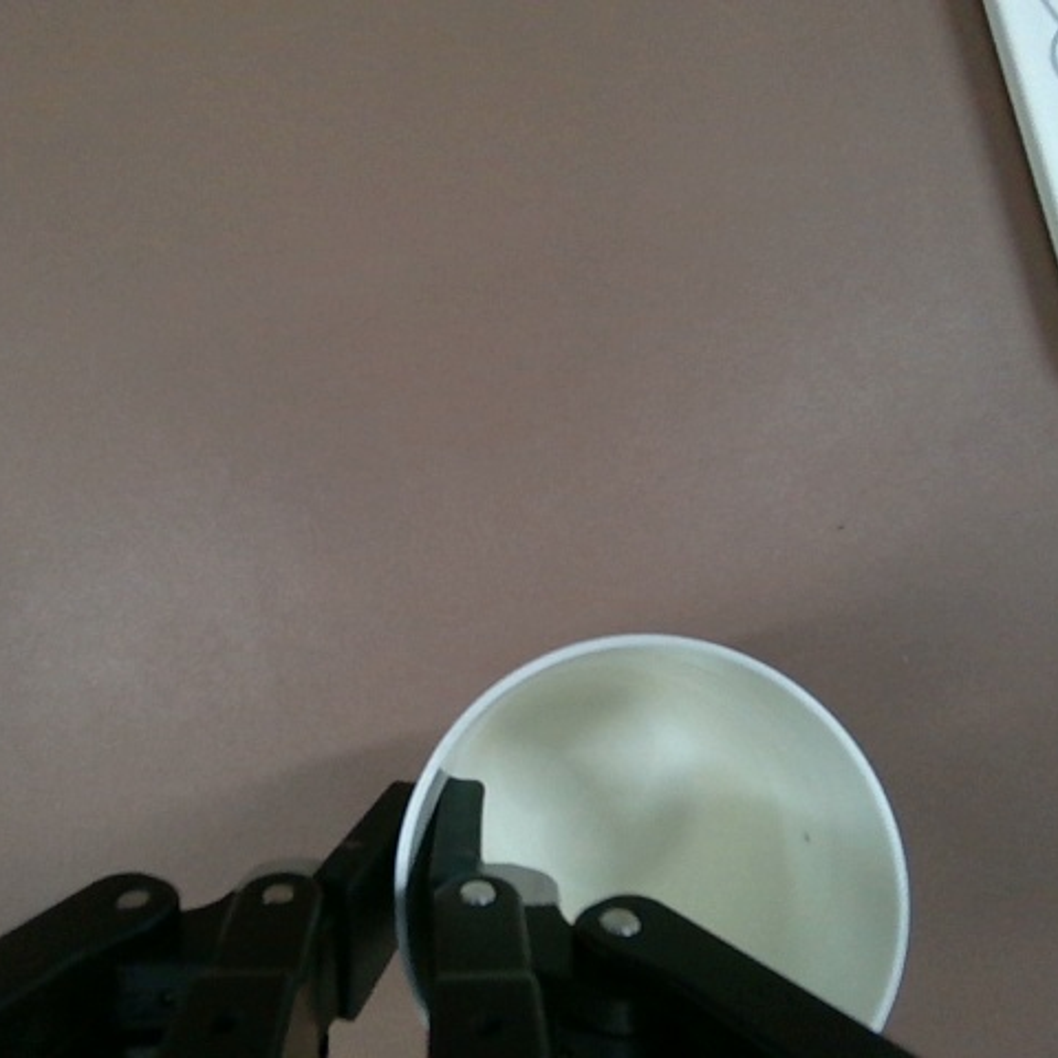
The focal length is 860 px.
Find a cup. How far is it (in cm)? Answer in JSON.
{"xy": [662, 770], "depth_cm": 20.3}
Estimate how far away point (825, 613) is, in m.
0.290
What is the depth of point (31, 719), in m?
0.291
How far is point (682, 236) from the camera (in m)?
0.305
